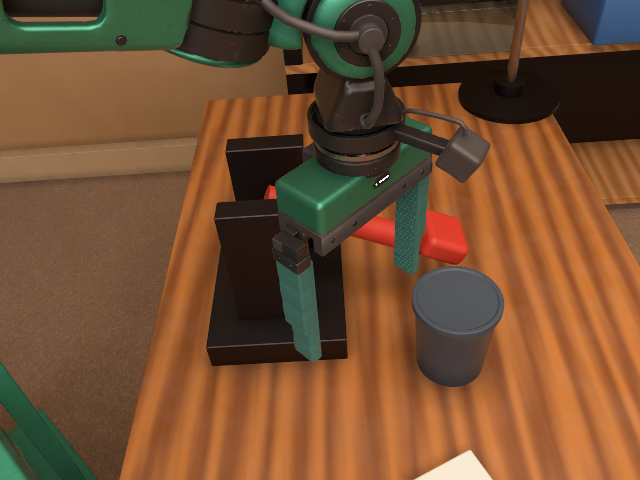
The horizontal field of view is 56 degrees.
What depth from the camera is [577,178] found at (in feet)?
3.35

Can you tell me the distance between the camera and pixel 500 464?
0.67m

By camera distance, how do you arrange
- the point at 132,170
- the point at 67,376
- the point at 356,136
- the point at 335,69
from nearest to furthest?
the point at 335,69, the point at 356,136, the point at 67,376, the point at 132,170

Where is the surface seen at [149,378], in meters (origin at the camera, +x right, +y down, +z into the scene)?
(-0.222, 0.181, 0.782)

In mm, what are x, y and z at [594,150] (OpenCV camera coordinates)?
(992, -323, 2165)

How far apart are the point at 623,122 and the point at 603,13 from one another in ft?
2.42

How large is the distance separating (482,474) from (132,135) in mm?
2014

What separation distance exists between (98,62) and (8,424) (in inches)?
48.51

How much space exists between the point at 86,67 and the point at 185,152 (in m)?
0.46

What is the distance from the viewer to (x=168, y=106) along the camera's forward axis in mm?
2239

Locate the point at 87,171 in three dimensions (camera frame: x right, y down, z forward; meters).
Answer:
(-0.921, -0.271, 2.374)

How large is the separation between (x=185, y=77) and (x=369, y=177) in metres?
1.89

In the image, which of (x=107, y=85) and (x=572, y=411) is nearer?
(x=572, y=411)

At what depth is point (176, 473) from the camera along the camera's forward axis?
0.69m

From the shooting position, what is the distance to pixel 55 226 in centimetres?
218.4

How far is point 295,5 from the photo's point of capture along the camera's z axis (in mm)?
340

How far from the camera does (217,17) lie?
1.056ft

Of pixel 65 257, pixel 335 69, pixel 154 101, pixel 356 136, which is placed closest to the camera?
pixel 335 69

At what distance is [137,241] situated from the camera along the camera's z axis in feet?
6.87

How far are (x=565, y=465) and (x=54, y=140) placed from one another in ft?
7.25

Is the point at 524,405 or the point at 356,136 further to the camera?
the point at 524,405

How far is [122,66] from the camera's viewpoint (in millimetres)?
2126

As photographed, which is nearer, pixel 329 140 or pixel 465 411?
pixel 329 140
